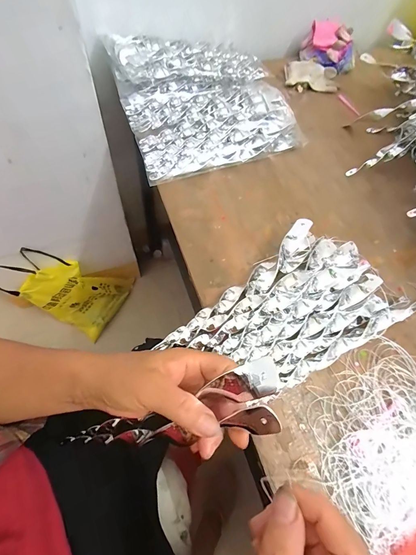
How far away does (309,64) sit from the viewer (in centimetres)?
69.0

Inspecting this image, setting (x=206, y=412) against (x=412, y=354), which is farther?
(x=412, y=354)

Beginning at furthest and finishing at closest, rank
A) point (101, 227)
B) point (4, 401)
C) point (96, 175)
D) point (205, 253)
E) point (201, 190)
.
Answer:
point (101, 227)
point (96, 175)
point (201, 190)
point (205, 253)
point (4, 401)

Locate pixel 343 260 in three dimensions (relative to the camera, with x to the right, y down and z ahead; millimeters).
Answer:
(172, -23, 378)

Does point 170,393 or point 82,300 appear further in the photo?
point 82,300

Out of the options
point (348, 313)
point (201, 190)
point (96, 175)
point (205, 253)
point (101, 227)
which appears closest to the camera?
point (348, 313)

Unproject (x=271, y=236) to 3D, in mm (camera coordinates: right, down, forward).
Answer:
(99, -65, 459)

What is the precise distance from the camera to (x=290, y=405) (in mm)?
344

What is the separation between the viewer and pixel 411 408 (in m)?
0.351

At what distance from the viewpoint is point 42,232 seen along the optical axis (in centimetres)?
83.6

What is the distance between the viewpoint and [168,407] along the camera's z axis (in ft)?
0.703

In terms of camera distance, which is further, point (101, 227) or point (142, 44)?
point (101, 227)

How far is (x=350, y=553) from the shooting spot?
0.522 ft

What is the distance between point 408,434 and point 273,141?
0.486 m

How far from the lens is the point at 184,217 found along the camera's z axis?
1.496 ft

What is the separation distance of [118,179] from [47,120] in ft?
1.356

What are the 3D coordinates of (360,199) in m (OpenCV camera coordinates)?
(0.271, -0.140, 0.525)

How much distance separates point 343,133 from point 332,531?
0.681 m

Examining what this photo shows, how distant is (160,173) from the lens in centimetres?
49.5

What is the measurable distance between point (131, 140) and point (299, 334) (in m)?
0.789

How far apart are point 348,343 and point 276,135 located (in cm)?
39.7

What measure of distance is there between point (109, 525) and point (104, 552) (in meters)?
0.024

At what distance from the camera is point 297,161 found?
55.5 centimetres
